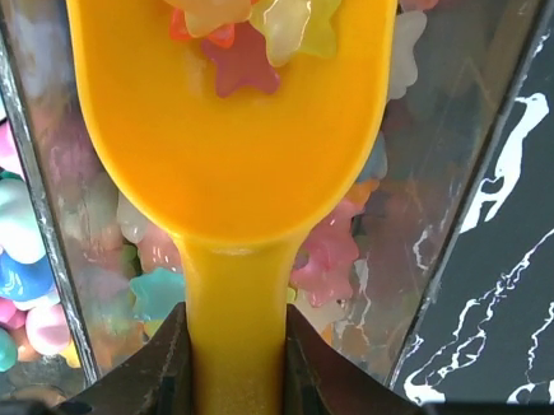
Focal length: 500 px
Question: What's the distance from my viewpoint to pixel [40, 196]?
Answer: Its depth is about 0.087 m.

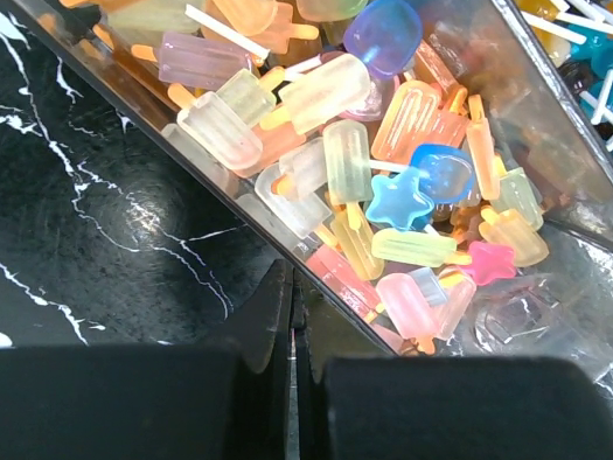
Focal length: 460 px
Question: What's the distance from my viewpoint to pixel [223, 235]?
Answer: Its depth is about 0.170 m.

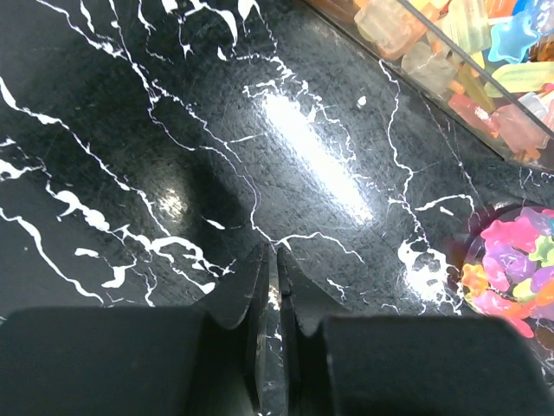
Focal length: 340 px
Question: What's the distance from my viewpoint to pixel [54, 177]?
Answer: Its depth is about 0.163 m.

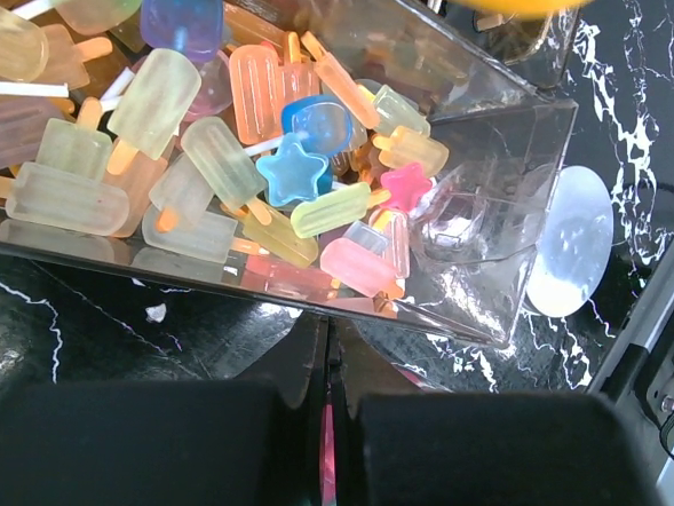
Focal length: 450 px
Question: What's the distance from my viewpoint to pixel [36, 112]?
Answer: Its depth is about 0.107 m.

